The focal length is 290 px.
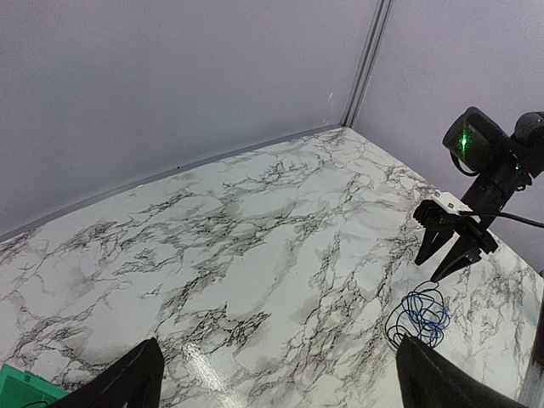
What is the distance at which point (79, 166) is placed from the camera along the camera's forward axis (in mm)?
399

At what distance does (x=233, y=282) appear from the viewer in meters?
0.375

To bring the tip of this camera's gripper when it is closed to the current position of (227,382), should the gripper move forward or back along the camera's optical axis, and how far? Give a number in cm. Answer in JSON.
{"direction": "forward", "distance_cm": 18.3}

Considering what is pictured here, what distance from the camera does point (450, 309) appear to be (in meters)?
0.389

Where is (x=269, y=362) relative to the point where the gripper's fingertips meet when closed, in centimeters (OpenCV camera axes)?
(-1.0, 12.5, 20.9)

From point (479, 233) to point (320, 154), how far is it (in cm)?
42.7

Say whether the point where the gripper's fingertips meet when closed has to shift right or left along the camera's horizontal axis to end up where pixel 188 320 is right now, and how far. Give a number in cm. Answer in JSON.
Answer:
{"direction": "left", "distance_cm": 11.0}

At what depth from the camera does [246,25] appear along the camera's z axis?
17.47 inches

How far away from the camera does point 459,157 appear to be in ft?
1.046

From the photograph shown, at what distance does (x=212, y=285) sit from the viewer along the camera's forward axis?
36.6 centimetres

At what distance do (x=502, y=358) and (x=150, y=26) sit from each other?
761mm

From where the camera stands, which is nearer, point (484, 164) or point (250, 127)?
point (484, 164)

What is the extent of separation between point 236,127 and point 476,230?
489 mm

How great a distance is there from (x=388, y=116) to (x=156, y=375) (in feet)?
2.726

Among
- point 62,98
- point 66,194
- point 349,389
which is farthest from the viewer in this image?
point 66,194

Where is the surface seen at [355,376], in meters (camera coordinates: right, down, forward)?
(0.095, 0.203, 0.301)

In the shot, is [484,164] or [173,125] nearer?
[484,164]

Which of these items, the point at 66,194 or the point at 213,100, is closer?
the point at 66,194

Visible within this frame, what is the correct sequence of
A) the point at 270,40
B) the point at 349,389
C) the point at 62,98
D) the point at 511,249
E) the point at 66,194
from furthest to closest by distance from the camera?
the point at 511,249 > the point at 270,40 > the point at 66,194 > the point at 62,98 > the point at 349,389

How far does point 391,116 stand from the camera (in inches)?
29.45

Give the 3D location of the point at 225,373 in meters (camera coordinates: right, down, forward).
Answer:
(-0.058, 0.184, 0.283)

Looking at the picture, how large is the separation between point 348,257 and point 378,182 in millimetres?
252

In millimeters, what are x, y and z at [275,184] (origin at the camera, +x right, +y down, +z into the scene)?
(-3, -47, 546)

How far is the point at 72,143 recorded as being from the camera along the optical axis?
368 mm

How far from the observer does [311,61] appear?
0.604 metres

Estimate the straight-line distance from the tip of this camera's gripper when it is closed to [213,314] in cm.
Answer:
26.8

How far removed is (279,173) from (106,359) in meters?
0.445
